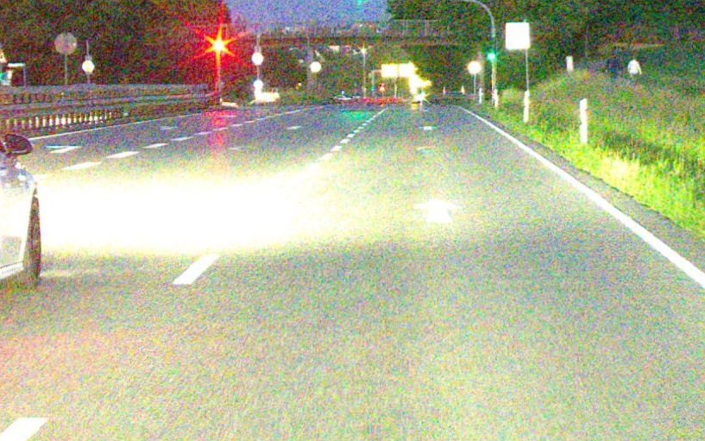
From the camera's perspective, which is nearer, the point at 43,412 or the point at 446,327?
the point at 43,412

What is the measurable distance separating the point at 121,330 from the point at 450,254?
692cm

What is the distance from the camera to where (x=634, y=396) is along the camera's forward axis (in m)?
13.4

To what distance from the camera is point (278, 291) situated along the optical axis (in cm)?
1957

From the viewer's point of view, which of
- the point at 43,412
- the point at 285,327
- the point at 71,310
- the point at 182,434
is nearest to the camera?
the point at 182,434

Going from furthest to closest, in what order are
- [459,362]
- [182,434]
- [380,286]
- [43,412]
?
[380,286] → [459,362] → [43,412] → [182,434]

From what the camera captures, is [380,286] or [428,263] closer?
[380,286]

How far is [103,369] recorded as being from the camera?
14491 mm

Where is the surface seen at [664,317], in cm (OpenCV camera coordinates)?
(186, 57, 1759)

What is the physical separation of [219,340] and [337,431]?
3898mm

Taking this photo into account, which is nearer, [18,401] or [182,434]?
[182,434]

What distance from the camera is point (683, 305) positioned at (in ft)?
59.8

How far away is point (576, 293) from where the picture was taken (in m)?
19.4

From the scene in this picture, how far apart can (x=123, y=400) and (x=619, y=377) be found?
2.52 meters

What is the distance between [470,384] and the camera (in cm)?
1399

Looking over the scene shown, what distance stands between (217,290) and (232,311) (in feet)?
5.05

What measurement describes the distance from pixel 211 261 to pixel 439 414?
966 cm

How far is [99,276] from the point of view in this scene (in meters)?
20.4

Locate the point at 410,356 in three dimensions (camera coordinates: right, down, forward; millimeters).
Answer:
(295, 694, 15187)

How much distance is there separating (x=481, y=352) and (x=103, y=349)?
1.98 m

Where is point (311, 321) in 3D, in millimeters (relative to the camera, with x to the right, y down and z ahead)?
(-244, 585, 17367)

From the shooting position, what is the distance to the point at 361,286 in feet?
64.8

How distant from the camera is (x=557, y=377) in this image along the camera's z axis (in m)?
14.2
